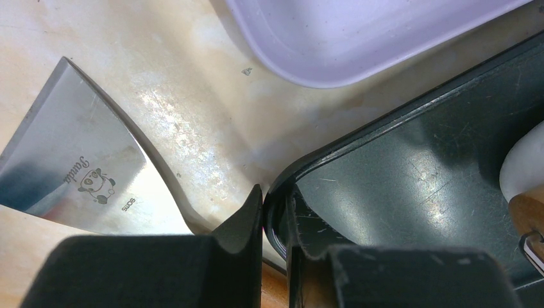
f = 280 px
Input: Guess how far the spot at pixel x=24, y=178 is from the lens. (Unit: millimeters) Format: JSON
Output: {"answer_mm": 133}
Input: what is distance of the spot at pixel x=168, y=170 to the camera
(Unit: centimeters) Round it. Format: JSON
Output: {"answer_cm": 14}
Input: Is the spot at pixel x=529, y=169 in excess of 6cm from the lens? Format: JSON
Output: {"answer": true}
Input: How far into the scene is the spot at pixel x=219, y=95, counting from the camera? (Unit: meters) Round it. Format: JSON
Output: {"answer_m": 0.12}
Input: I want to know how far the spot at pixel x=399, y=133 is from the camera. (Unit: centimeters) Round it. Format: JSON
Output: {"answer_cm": 14}
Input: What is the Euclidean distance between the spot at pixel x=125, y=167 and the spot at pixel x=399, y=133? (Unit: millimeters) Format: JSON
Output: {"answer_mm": 138}
